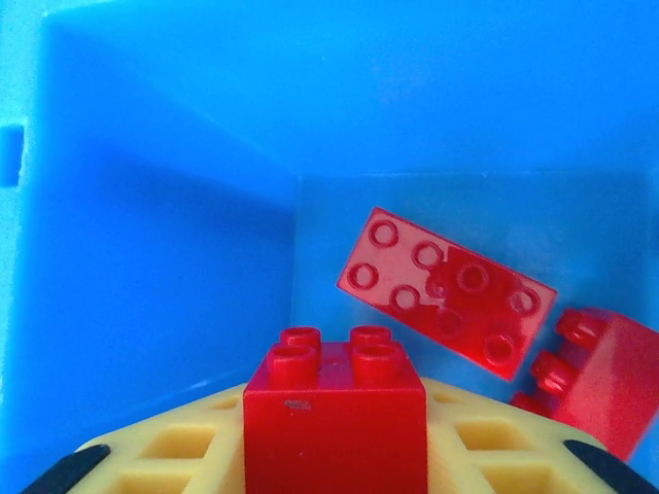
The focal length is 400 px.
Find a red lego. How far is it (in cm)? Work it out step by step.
Location: (475, 306)
Endpoints: (355, 247), (533, 336)
Apparent span = sqrt((533 - 355)**2 + (336 - 247)**2) = 199 px
Physical span ~ 6.3 cm
Distance = focal length * physical span / apparent span = 400 * 6.3 / 199 = 12.7 cm
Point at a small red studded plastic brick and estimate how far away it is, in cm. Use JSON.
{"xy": [598, 386], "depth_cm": 10.5}
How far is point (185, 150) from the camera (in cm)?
10.7
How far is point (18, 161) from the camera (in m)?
0.071
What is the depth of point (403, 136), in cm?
12.2
